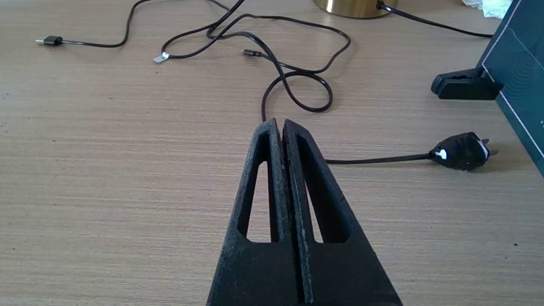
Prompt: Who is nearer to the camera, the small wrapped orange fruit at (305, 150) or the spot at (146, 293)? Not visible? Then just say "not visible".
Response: not visible

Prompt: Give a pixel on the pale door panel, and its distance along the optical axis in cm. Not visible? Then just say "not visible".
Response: not visible

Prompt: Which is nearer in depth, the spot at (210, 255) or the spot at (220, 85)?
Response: spot at (210, 255)

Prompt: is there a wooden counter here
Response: yes

